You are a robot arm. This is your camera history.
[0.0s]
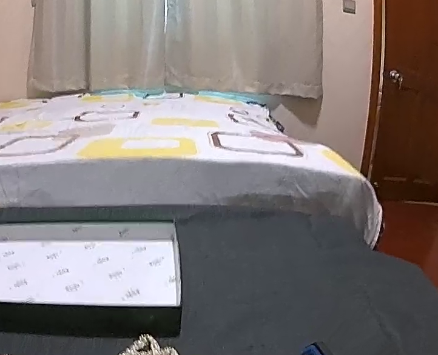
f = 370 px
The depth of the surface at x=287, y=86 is 2.07 meters.
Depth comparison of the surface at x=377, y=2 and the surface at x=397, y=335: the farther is the surface at x=377, y=2.
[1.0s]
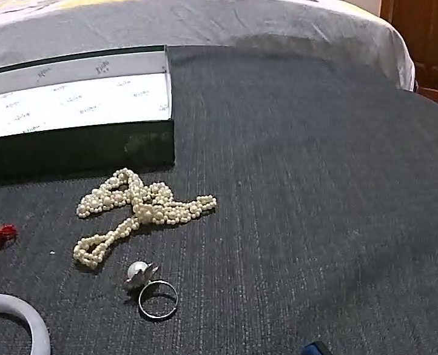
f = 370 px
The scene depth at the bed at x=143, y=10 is 0.56 meters.
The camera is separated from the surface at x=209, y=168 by 0.26 meters.
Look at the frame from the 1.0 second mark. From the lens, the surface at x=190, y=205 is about 0.22 meters away.
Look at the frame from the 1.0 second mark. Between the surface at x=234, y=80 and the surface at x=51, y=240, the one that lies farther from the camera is the surface at x=234, y=80.
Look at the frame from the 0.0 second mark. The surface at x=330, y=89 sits 2.17 meters from the camera.
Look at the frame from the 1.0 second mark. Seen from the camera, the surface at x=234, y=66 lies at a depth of 0.49 meters.
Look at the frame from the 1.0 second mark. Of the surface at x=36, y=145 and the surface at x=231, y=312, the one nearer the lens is the surface at x=231, y=312.
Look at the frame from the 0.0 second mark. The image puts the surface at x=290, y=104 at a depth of 2.17 meters.
